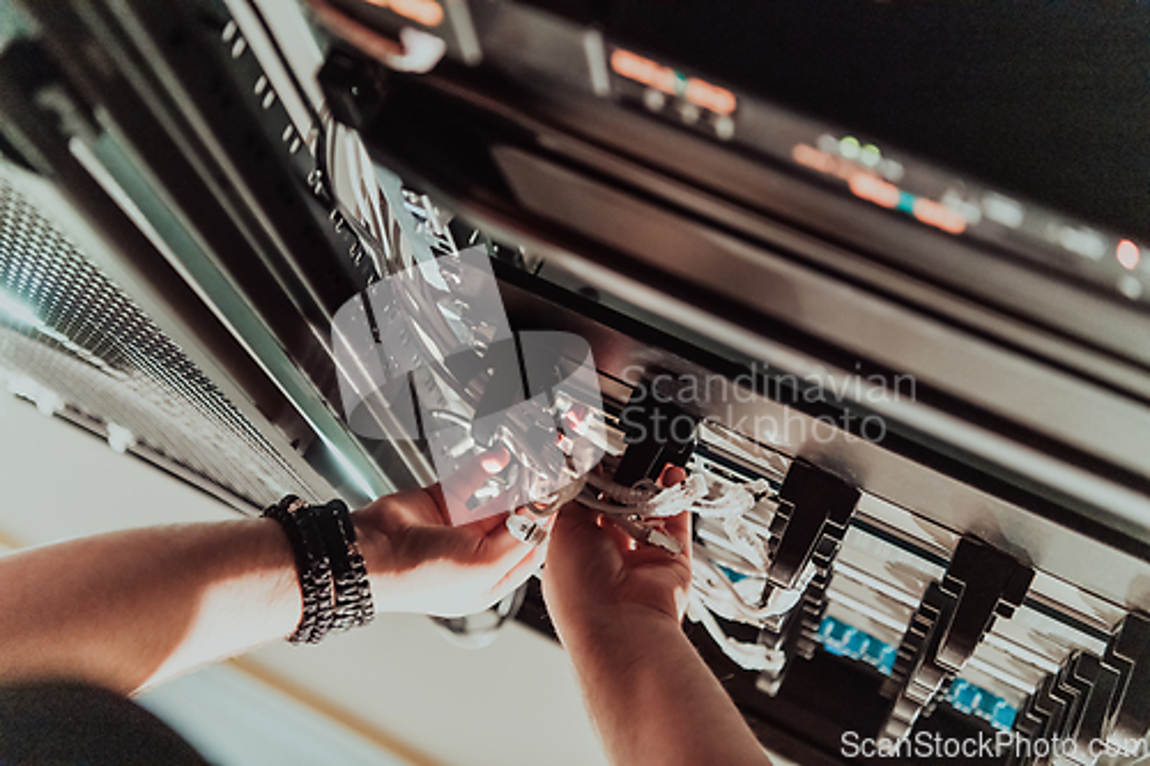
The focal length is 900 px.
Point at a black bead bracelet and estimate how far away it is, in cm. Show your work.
Pixel: (325, 567)
Edges: (297, 498), (341, 629)
Span in pixels = √((341 − 297)² + (629 − 498)²) = 138 px
Actual span ≈ 6.3 cm
Depth = focal length × actual span / span in pixels = 900 × 6.3 / 138 = 41.1 cm
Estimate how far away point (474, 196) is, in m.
0.297
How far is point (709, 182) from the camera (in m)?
0.268
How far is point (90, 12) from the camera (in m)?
0.281
